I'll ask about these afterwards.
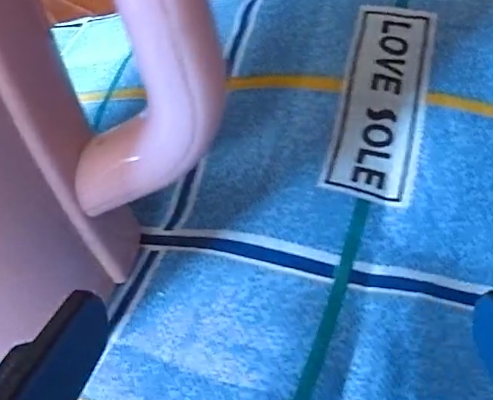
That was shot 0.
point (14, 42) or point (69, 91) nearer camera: Point (14, 42).
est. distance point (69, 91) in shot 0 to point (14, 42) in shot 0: 34 millimeters.
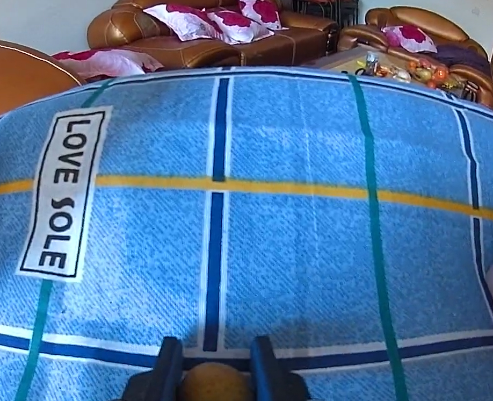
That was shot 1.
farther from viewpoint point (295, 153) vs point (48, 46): Point (48, 46).
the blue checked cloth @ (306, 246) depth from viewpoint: 145 millimeters.
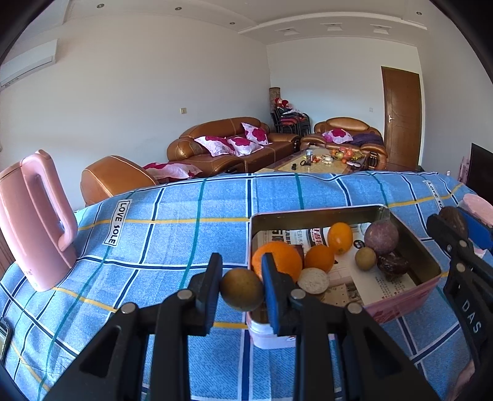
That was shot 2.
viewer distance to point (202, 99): 2502 millimeters.
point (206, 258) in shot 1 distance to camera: 138 millimeters.
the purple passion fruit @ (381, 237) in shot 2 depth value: 170 millimeters.
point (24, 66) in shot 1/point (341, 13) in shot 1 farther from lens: Point (341, 13) in shot 1.
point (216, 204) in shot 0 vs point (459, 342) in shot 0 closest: Point (459, 342) in shot 0.
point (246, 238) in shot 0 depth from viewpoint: 177 millimeters.
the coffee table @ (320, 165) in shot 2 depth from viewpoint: 1531 millimeters.
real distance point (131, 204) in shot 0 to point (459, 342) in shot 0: 150 millimeters.
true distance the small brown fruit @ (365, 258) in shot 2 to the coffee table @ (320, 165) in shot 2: 1536 millimeters.
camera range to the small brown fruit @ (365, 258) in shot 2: 175 millimeters.
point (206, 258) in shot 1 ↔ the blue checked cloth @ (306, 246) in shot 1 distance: 45 millimeters.
